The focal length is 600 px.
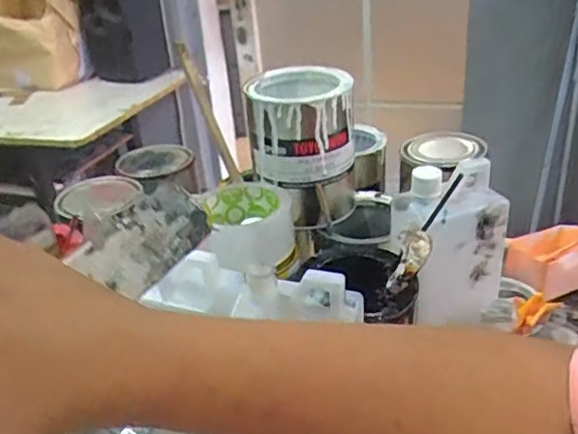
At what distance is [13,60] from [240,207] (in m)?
1.501

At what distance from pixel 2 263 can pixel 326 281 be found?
241 mm

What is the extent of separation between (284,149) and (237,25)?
1.622 m

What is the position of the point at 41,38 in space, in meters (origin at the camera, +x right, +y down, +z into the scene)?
(-0.740, -0.533, 1.782)

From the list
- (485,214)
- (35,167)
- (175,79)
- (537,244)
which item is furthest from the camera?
(175,79)

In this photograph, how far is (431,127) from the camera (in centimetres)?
235.5

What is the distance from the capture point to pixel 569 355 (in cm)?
29.4

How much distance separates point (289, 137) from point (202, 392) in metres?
0.366

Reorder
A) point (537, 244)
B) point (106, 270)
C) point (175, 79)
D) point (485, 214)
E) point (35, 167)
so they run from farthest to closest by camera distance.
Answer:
point (175, 79)
point (35, 167)
point (537, 244)
point (485, 214)
point (106, 270)

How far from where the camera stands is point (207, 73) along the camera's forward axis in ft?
6.819

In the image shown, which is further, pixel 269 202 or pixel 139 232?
pixel 269 202

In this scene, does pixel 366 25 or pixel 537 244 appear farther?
pixel 366 25

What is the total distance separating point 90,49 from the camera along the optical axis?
74.06 inches

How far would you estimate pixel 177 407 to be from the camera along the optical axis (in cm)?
22.8

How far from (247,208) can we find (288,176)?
0.184 ft

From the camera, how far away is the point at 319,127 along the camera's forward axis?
0.553 metres

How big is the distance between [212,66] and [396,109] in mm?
682

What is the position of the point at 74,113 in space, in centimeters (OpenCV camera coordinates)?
(-58.3, -28.0, 162.0)

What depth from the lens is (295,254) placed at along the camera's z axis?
0.602 meters

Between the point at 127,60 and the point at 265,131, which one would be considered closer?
the point at 265,131

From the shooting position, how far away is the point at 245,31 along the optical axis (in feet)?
6.702

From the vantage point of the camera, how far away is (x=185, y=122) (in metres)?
2.162

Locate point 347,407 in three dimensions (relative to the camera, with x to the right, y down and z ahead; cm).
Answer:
(2.4, 7.8, 24.3)
